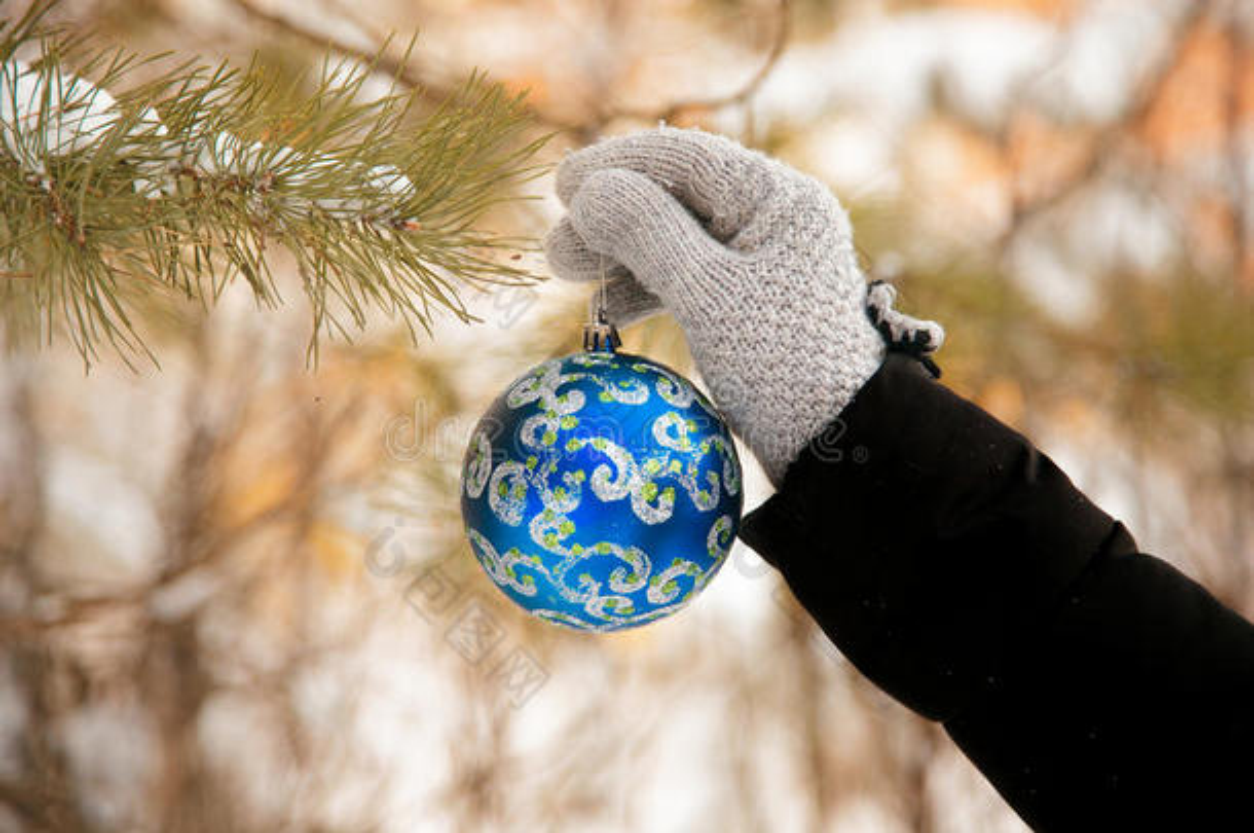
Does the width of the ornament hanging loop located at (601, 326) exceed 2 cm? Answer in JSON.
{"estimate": false}

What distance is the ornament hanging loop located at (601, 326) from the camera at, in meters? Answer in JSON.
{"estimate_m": 0.39}

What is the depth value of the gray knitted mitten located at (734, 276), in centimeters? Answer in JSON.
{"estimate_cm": 37}

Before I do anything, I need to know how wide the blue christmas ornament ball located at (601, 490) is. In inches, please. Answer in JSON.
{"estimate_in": 3}

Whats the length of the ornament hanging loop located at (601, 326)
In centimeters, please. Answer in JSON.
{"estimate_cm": 3}

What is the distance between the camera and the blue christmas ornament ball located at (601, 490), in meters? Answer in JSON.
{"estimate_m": 0.35}

